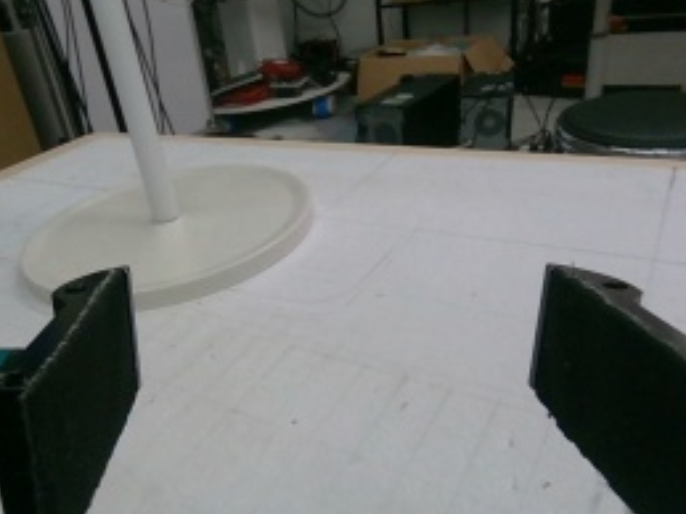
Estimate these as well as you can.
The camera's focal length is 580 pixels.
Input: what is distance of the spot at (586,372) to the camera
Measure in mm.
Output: 94 millimeters
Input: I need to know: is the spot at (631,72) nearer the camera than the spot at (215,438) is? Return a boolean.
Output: false
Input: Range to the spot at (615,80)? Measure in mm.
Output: 1853 millimeters
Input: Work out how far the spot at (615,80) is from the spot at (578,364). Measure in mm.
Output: 1996 millimeters
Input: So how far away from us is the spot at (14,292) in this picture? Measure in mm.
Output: 355 millimeters
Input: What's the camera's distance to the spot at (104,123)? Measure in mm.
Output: 1970 millimeters
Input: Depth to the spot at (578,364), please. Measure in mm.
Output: 97 millimeters
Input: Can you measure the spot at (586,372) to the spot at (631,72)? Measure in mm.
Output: 1984 millimeters
